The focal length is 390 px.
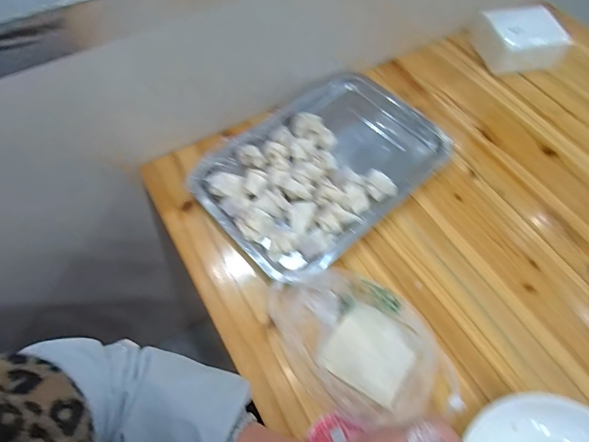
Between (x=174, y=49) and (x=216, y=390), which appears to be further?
(x=174, y=49)

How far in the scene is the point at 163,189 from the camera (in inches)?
18.91

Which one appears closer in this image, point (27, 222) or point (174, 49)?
point (174, 49)

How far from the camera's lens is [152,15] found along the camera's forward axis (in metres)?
0.37

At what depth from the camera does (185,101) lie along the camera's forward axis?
1.566 feet

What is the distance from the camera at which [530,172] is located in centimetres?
52.3

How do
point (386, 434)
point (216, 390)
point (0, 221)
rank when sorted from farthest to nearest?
point (0, 221) > point (216, 390) > point (386, 434)

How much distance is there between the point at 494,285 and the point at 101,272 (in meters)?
0.59

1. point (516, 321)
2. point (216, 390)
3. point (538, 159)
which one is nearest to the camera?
point (216, 390)

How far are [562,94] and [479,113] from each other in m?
0.13

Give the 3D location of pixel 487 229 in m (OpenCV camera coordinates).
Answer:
(0.235, 0.010, 0.470)

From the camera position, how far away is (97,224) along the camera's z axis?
546mm

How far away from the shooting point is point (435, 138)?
1.650ft

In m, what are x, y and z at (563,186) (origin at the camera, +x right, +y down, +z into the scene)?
(0.358, -0.046, 0.514)

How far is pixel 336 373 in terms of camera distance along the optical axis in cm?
37.4

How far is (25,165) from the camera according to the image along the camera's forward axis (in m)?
0.43

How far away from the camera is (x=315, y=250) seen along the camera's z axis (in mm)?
430

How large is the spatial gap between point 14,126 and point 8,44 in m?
0.09

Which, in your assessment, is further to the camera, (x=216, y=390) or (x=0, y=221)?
(x=0, y=221)

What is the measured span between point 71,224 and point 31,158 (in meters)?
0.12

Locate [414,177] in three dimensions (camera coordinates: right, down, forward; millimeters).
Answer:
(152, -55, 490)

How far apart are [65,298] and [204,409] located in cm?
47.9

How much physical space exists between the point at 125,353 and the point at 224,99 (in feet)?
1.08
